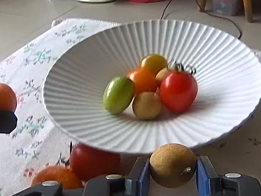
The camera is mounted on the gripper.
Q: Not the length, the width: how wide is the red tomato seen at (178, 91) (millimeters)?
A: 33 millimeters
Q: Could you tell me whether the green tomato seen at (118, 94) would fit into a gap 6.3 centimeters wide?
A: Yes
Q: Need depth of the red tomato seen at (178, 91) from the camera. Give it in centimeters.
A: 24.9 centimeters
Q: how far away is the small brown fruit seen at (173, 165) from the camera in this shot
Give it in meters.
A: 0.131 meters
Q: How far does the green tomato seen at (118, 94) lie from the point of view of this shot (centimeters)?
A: 24.6 centimeters
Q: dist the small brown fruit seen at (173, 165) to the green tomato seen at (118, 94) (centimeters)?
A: 12.8 centimeters
